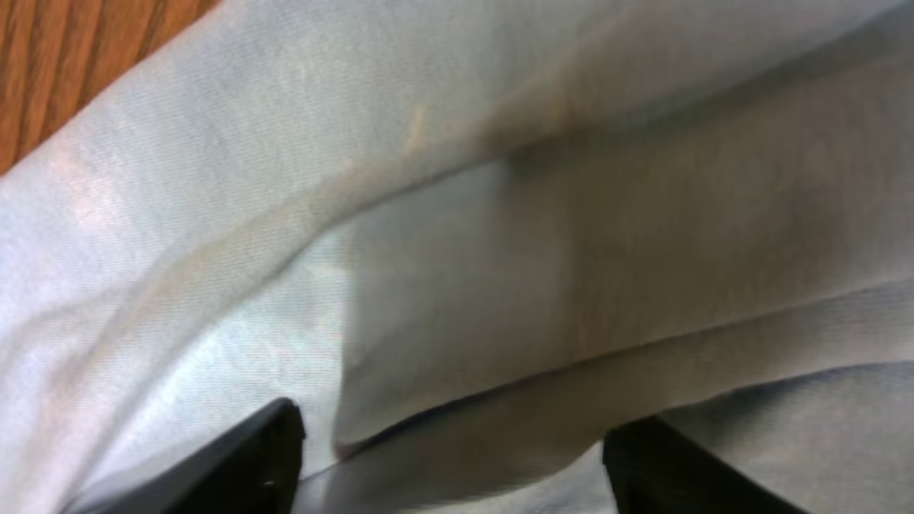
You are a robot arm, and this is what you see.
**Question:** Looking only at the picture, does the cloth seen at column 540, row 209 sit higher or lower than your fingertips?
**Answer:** Higher

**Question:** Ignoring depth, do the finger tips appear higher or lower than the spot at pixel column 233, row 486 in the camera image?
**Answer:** Higher

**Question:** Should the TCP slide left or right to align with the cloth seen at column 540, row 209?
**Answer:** Right

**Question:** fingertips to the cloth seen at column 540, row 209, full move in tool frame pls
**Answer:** Right 0.7 in; up 1.6 in; forward 0.6 in

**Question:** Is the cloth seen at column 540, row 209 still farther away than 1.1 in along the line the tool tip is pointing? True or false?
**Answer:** False

